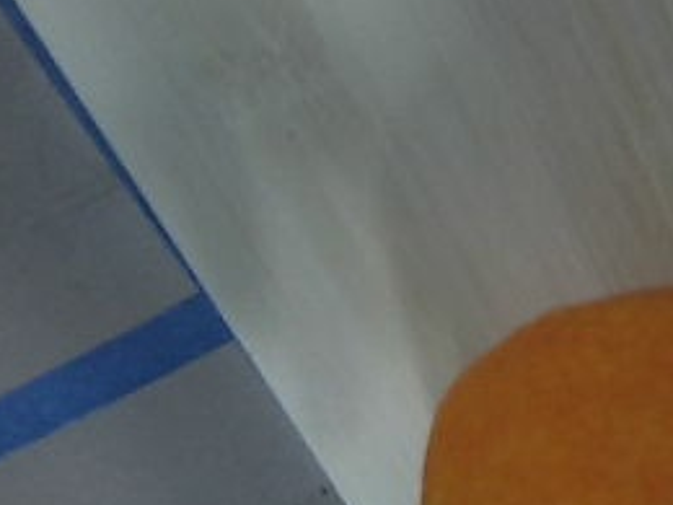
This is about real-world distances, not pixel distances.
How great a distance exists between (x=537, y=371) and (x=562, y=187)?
0.038 metres

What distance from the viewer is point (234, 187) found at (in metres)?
0.180

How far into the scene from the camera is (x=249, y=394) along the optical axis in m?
0.204

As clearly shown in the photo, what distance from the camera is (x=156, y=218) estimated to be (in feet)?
0.626

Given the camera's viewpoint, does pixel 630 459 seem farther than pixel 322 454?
No

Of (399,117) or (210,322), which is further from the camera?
(210,322)

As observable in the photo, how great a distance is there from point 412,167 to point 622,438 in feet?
0.195

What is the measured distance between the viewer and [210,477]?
0.695 feet

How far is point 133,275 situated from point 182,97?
0.035m

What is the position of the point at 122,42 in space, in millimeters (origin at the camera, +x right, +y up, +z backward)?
(-29, 29, -174)

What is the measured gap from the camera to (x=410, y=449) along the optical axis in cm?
19.6

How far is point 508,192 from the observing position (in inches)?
6.83

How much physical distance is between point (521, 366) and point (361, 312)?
0.140ft

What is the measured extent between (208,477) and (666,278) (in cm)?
8.7

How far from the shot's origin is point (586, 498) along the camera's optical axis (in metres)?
0.126

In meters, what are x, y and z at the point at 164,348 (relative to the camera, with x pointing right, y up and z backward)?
(-0.028, -0.016, -0.202)

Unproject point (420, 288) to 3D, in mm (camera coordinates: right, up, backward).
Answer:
(13, -6, -182)

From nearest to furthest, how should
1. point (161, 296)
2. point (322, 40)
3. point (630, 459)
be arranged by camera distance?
point (630, 459)
point (322, 40)
point (161, 296)

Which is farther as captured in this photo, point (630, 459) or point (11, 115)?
point (11, 115)

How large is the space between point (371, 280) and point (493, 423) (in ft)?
0.154

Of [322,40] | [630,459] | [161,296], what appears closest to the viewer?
[630,459]

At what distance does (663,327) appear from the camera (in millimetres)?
144

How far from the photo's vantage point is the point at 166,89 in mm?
175
